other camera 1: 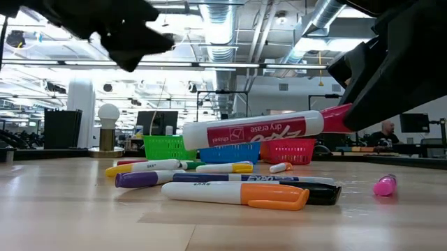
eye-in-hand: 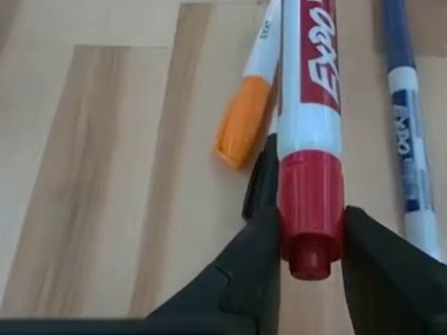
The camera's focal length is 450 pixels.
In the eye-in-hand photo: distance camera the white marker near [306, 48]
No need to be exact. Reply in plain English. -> 121 mm, roughly.
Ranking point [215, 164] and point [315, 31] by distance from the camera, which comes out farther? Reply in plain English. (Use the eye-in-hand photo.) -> Point [215, 164] is more distant.
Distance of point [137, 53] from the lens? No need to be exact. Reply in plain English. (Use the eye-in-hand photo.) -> It's roughly 195 mm from the lens.
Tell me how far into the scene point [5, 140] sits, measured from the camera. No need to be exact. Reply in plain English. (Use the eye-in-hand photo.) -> 184 mm.
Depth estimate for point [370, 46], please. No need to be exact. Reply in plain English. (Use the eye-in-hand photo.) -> Estimated at 186 mm.
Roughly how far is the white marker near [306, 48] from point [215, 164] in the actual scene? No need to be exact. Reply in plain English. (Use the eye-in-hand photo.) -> Somewhere around 65 mm.
